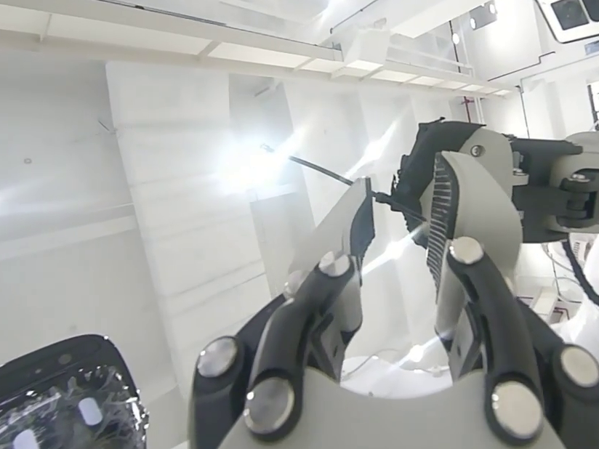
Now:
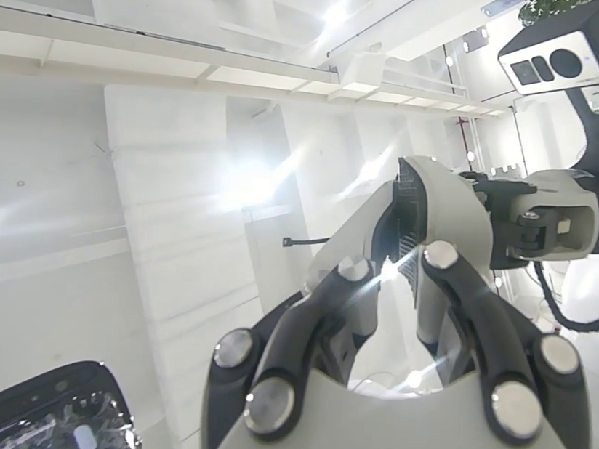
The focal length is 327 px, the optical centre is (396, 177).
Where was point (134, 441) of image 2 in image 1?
[140, 413]
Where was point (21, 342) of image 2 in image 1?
[36, 315]
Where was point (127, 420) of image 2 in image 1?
[133, 393]
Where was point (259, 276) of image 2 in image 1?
[265, 254]
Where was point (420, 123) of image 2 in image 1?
[425, 103]
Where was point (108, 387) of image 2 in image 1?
[113, 361]
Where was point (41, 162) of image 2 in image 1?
[46, 140]
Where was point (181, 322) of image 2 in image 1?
[190, 297]
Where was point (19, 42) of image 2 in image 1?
[17, 16]
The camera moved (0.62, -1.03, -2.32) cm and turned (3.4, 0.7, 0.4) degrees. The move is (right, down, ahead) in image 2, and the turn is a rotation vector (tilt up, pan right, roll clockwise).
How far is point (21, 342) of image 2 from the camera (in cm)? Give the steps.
Same point in image 1: (36, 315)
Lens distortion: small
Without the rotation = (36, 315) rotated by (-3.4, -0.7, -0.4) degrees = (18, 343)
Disparity in x = 18 - 21 = -3 px, too small to triangulate
Depth by eye ≈ 332.0 cm
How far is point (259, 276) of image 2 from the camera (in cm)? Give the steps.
Same point in image 1: (265, 254)
Lens distortion: small
Without the rotation = (265, 254) rotated by (-3.4, -0.7, -0.4) degrees = (259, 276)
Disparity in x = 259 - 259 = 0 px, too small to triangulate
Depth by eye ≈ 480.8 cm
